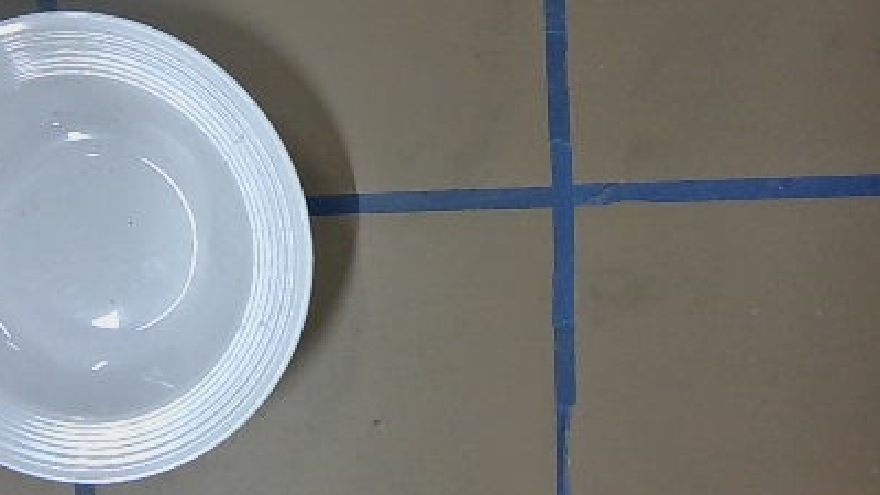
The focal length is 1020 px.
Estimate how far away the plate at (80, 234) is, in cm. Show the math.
True span ≈ 22.2 cm
Edge pixels: (80, 14), (80, 480)
Span in pixels = 480 − 14 = 466 px
Depth = focal length × true span / span in pixels = 1020 × 22.2 / 466 = 48.6 cm
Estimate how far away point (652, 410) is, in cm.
49.6
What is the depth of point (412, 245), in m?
0.50
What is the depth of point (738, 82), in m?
0.47
